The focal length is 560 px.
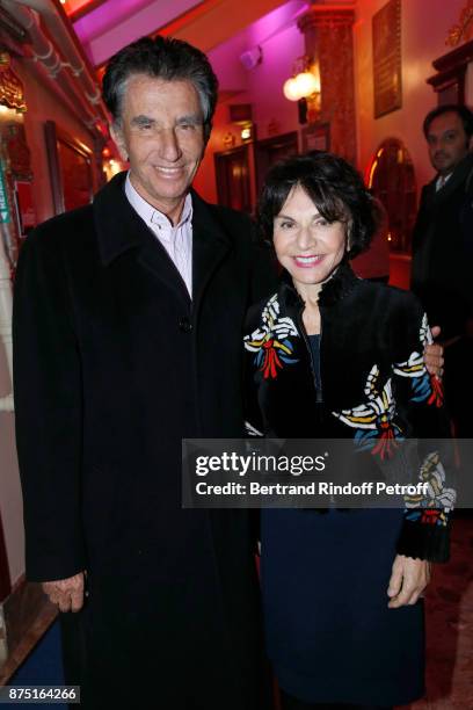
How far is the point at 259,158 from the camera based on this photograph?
10227mm

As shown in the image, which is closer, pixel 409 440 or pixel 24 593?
pixel 409 440

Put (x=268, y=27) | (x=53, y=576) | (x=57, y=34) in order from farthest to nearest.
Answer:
(x=268, y=27) > (x=57, y=34) > (x=53, y=576)

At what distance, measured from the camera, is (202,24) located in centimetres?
691

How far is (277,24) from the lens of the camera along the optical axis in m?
8.97

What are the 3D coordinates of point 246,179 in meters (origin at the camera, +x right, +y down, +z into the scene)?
(0.19, -3.36, 10.79)

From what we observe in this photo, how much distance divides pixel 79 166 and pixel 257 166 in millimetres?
6159

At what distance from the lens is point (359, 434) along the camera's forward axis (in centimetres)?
138

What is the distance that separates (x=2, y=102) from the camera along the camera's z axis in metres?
2.54

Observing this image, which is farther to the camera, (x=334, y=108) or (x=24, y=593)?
(x=334, y=108)

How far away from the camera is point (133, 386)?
1373mm

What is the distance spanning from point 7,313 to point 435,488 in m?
1.88

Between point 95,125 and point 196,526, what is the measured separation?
4.94 m

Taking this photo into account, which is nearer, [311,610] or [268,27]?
[311,610]

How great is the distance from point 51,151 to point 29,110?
30cm

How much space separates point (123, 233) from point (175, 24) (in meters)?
6.31

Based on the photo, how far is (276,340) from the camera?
1451 mm

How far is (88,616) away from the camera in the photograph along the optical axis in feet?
4.84

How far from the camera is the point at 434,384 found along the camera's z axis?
1341mm

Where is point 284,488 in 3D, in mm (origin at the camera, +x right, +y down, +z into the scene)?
(125, 347, 1459)

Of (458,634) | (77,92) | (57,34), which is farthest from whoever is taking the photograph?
(77,92)

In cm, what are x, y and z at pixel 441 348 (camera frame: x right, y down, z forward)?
(51, -2, 141)

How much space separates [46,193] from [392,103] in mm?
4121
